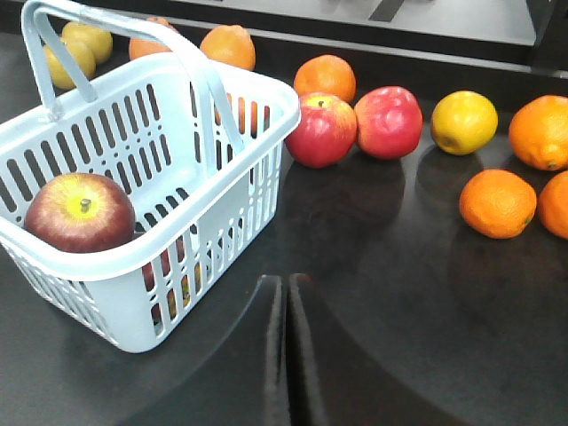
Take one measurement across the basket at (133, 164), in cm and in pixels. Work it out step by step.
True size ~ 24.5 cm
Opposite edges: (91, 329), (169, 29)
Size in the image = sqrt((169 - 91)**2 + (329 - 29)**2) = 310 px
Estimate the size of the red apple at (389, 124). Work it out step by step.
True size ~ 8.8 cm
Opposite edges: (385, 86), (393, 158)
Size in the image = sqrt((393 - 385)**2 + (158 - 86)**2) = 72 px
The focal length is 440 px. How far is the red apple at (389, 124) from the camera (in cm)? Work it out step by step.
Distance from the camera = focal length * true size / size in the image = 440 * 8.8 / 72 = 53.8 cm
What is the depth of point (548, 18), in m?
0.60
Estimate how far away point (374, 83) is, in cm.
71.9
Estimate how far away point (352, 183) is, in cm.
55.3
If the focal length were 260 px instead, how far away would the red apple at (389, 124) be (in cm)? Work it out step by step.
Distance from the camera = focal length * true size / size in the image = 260 * 8.8 / 72 = 31.8 cm
